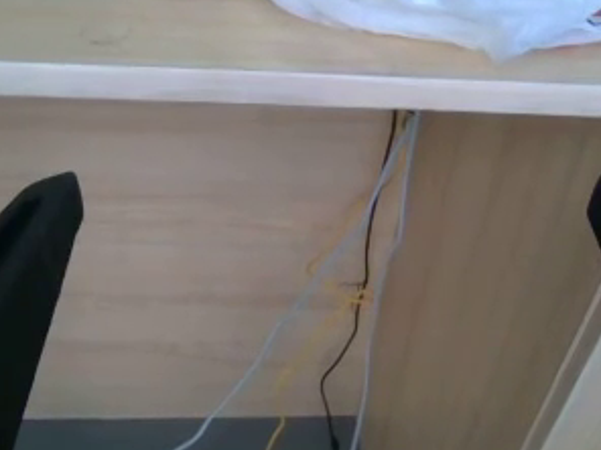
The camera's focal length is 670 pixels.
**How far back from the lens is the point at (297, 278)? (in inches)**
43.0 inches

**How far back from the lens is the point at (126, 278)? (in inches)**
42.6 inches

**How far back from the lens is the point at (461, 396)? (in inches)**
29.9 inches

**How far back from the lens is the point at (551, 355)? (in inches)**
22.3 inches

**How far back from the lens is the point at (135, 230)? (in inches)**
40.0 inches

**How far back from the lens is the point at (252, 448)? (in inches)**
48.8 inches

